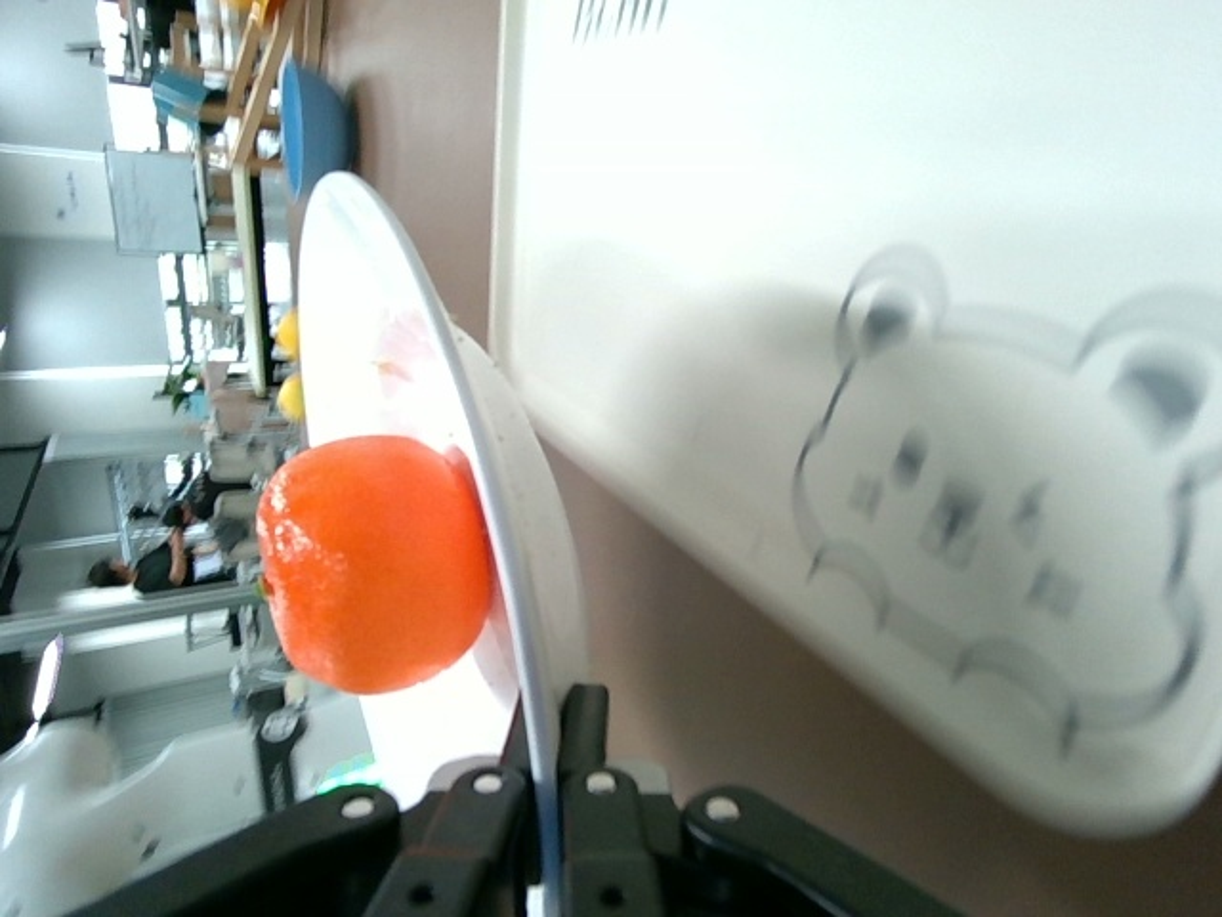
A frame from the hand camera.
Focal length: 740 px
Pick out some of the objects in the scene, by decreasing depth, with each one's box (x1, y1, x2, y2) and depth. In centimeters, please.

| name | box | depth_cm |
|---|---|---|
| blue bowl | [281, 59, 355, 199] | 71.2 |
| orange fruit | [256, 436, 495, 693] | 18.3 |
| white bear tray | [495, 0, 1222, 835] | 18.3 |

